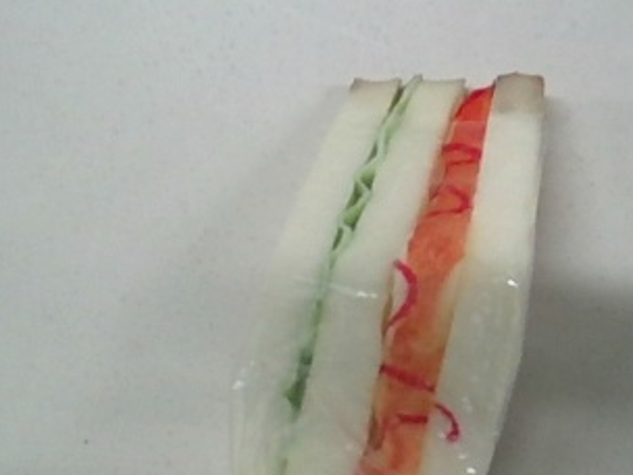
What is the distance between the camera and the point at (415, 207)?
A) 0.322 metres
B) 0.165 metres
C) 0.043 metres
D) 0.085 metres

B

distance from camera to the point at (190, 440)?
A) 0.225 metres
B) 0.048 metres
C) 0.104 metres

A

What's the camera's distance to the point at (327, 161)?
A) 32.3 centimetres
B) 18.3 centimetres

B

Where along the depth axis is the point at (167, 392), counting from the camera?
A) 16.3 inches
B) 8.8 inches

B

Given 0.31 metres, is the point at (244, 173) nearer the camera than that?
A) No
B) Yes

B

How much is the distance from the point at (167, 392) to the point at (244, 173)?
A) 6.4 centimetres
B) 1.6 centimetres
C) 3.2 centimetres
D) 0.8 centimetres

A

